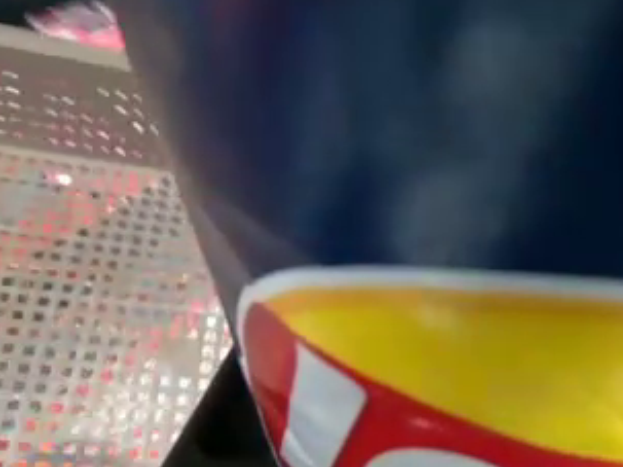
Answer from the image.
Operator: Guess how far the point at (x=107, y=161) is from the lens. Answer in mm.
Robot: 497 mm
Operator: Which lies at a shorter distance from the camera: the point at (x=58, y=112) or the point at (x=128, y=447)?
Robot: The point at (x=128, y=447)
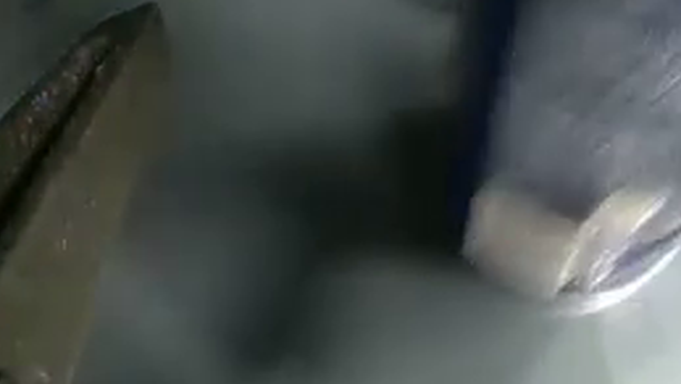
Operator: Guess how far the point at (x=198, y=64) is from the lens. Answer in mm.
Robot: 241 mm
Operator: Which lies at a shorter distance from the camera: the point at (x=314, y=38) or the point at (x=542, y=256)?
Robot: The point at (x=542, y=256)
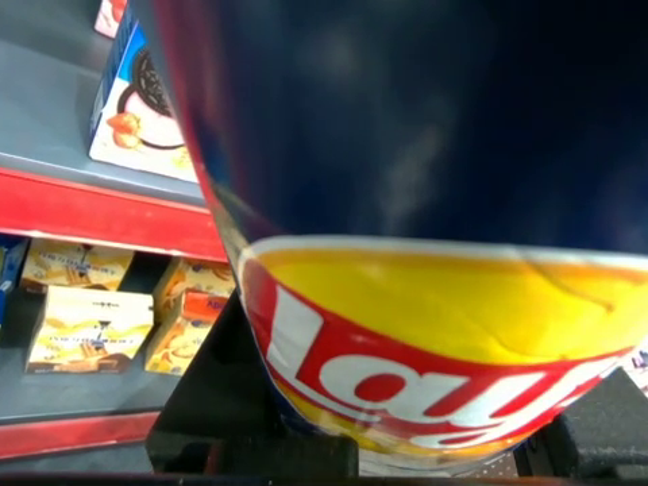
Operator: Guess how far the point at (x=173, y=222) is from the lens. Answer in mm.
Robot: 333 mm
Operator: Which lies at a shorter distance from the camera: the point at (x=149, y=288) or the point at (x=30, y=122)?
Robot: The point at (x=30, y=122)
